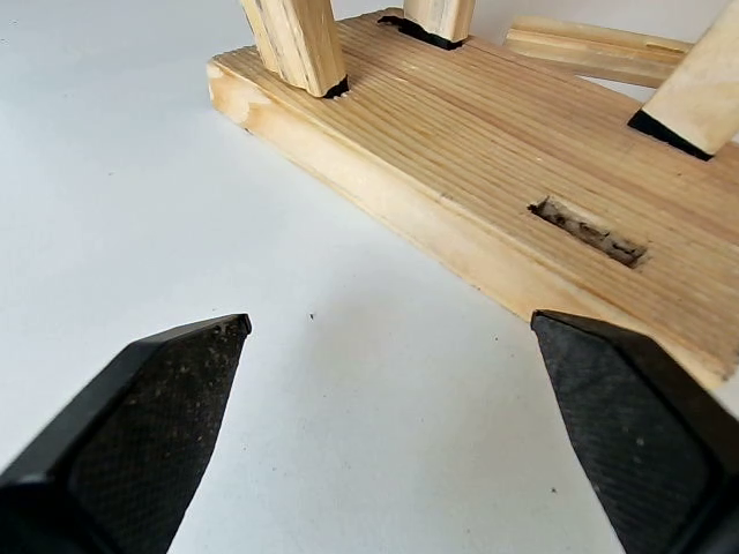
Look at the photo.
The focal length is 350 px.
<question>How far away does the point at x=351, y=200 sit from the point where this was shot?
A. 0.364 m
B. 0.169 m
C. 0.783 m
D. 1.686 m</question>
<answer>B</answer>
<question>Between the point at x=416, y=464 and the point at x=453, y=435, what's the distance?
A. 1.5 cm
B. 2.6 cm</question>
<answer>A</answer>
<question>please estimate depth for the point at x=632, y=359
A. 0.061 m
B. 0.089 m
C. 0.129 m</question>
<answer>A</answer>
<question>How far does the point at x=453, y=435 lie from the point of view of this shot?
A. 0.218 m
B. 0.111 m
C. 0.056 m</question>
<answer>B</answer>
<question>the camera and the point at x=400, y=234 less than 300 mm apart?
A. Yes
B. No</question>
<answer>A</answer>
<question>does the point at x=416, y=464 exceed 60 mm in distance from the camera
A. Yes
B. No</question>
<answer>A</answer>
